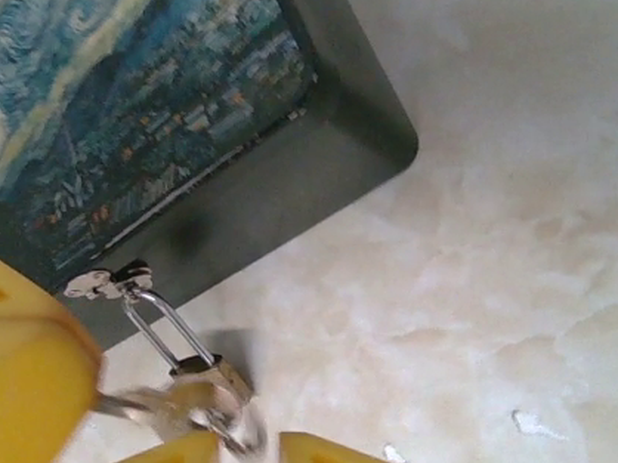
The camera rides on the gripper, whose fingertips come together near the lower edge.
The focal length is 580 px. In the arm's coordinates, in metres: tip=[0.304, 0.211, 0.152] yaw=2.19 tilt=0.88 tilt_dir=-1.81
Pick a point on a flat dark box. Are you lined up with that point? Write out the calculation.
Flat dark box: pixel (126, 73)
Where the gripper would land if it went straight down: (498, 396)
Gap right in the image ≈ -0.096 m
Gap up in the image ≈ 0.116 m
Image right, in the arm's axes = (cos(yaw), sin(yaw)) = (cos(2.19), sin(2.19)) = (-0.580, 0.814)
Image up, in the arm's axes = (-sin(yaw), cos(yaw)) = (-0.814, -0.580)
Move = gap right * image right + gap up * image up = -0.096 * (-0.580, 0.814) + 0.116 * (-0.814, -0.580) = (-0.039, -0.145) m
Target = tip + move = (0.304, 0.211) + (-0.039, -0.145) = (0.265, 0.066) m
Length of the move = sqrt((-0.039)^2 + (-0.145)^2) = 0.150 m
Lined up (within 0.02 m)? 0.150 >= 0.02, so no
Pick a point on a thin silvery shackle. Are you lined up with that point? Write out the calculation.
Thin silvery shackle: pixel (195, 340)
Where the gripper would land if it went straight down: (498, 396)
Gap right in the image ≈ -0.113 m
Gap up in the image ≈ 0.020 m
Image right, in the arm's axes = (cos(yaw), sin(yaw)) = (cos(2.19), sin(2.19)) = (-0.580, 0.814)
Image up, in the arm's axes = (-sin(yaw), cos(yaw)) = (-0.814, -0.580)
Move = gap right * image right + gap up * image up = -0.113 * (-0.580, 0.814) + 0.020 * (-0.814, -0.580) = (0.049, -0.104) m
Target = tip + move = (0.304, 0.211) + (0.049, -0.104) = (0.353, 0.107) m
Length of the move = sqrt(0.049^2 + (-0.104)^2) = 0.115 m
Lined up (within 0.02 m)? 0.115 >= 0.02, so no
